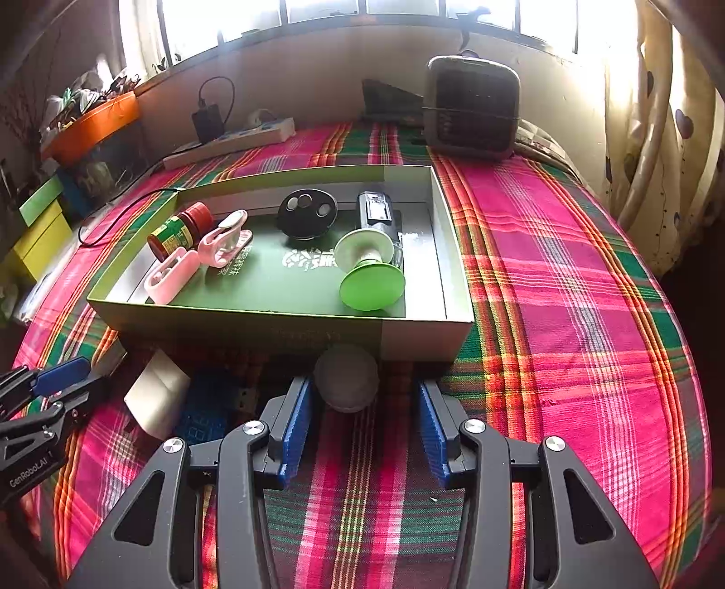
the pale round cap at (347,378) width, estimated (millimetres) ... 29
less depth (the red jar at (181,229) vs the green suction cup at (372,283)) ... green suction cup
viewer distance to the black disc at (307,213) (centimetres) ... 19.1
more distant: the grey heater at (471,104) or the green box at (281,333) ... grey heater
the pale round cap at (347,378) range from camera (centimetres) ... 11.6
